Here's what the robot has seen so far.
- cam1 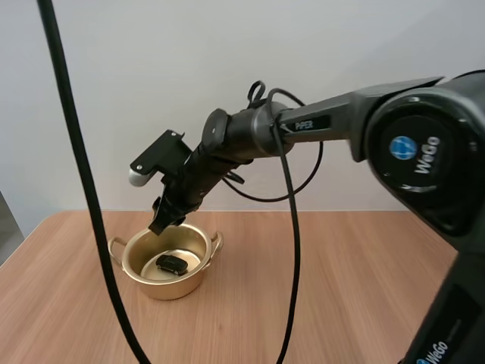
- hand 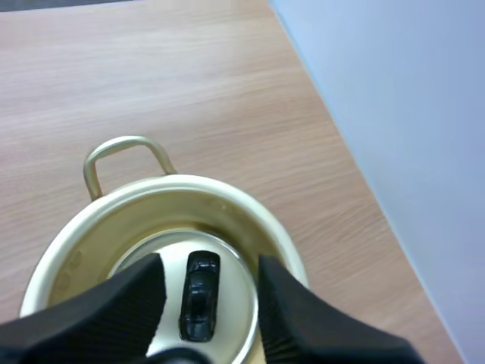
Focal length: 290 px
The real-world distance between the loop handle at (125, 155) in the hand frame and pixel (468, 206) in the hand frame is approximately 0.286 meters.
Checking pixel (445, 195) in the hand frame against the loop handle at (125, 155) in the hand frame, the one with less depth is pixel (445, 195) in the hand frame.
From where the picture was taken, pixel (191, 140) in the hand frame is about 0.296 meters away.
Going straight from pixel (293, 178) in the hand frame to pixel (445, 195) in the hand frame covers 0.128 meters.
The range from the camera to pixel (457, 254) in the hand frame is 0.226 meters.
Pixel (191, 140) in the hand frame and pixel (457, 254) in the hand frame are 0.250 meters apart.
